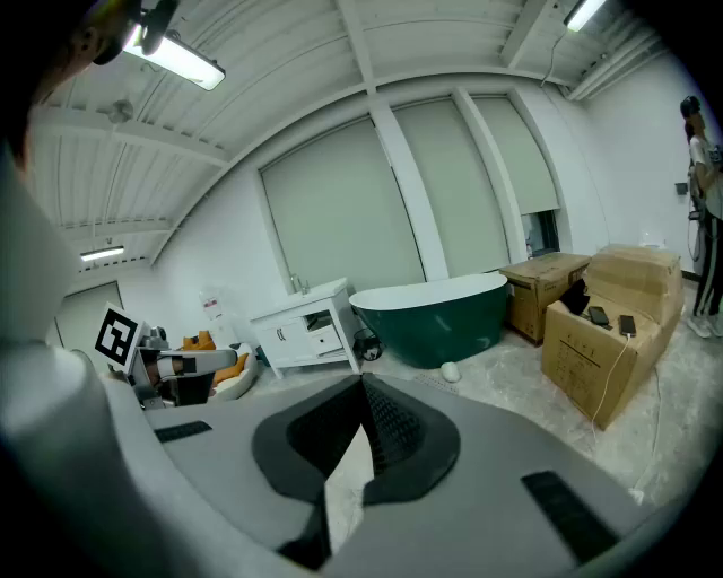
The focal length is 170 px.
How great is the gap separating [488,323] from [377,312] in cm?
81.5

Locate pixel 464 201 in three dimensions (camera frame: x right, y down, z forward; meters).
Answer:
(1.040, -0.899, 1.481)

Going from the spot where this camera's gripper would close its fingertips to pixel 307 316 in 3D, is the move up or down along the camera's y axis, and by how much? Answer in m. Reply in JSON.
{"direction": "down", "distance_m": 0.196}

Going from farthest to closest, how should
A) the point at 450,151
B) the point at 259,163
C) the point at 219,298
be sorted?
the point at 219,298
the point at 259,163
the point at 450,151

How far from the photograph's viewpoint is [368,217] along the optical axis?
1709mm

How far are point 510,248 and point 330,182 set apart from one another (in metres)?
2.076

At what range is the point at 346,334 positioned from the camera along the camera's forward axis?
1430 mm

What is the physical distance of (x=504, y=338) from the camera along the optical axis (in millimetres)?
1155

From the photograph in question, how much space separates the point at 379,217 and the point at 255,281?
1665 millimetres

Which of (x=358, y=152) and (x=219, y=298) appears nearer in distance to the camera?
(x=358, y=152)

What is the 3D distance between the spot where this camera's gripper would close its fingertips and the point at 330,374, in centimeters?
165.5

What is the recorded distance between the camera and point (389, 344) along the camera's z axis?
48.07 inches

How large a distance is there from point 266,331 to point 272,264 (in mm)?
786

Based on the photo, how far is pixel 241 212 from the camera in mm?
1787

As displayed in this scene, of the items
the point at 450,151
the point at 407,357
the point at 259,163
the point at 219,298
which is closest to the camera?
the point at 407,357

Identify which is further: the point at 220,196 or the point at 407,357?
the point at 220,196

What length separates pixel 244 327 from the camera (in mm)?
2134

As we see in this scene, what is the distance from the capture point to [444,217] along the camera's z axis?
1.552 m

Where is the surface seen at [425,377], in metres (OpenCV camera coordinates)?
(0.455, 0.645, 1.125)

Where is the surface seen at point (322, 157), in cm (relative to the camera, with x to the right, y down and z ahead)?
(-45.7, -149.4, 162.4)

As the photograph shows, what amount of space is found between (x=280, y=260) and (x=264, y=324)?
79.9 centimetres

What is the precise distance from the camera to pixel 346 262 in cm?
185.7

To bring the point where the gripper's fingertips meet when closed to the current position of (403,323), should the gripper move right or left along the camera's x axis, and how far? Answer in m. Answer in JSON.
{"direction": "right", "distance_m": 0.263}

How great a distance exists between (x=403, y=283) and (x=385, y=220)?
699mm

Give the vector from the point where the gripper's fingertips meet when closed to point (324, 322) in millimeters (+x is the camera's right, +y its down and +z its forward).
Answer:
(-346, 253, 1438)

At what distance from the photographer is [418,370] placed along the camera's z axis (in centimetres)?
121.8
